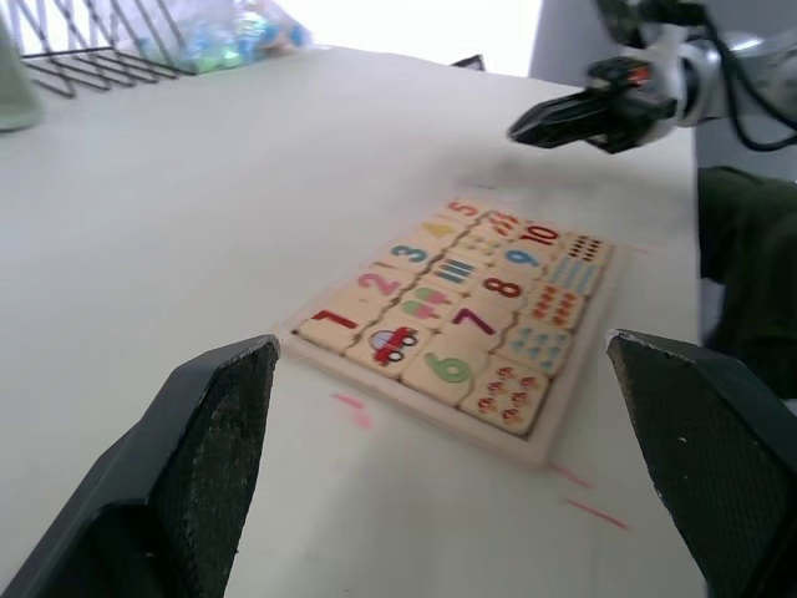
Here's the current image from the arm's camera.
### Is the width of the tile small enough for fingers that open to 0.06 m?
yes

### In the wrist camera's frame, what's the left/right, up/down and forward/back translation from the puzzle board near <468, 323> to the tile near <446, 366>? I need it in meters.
left by 0.013 m, then down by 0.018 m, then back by 0.026 m

